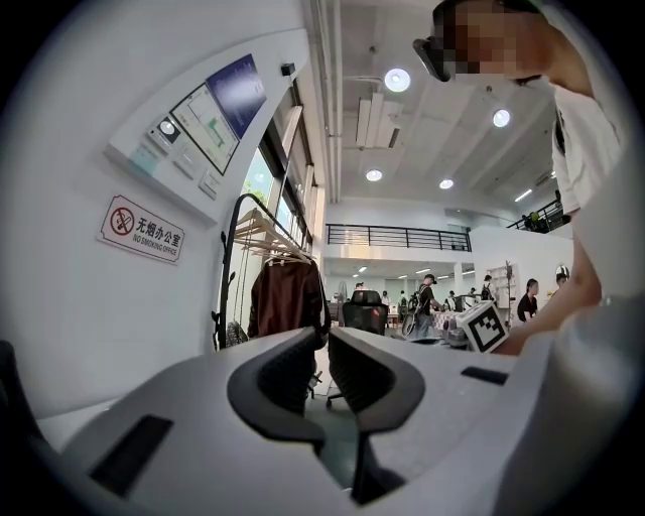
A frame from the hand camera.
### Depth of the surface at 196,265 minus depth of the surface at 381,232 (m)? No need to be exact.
Approximately -5.2 meters.

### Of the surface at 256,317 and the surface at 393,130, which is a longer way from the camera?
The surface at 393,130.

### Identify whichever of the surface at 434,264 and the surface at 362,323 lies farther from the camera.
The surface at 434,264.

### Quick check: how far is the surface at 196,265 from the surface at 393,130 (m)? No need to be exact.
Approximately 4.5 meters.

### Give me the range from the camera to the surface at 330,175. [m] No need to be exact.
Approximately 4.8 meters.

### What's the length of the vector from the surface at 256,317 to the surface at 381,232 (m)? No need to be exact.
Approximately 5.5 meters.

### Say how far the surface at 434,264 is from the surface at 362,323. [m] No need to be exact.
Approximately 5.5 meters.

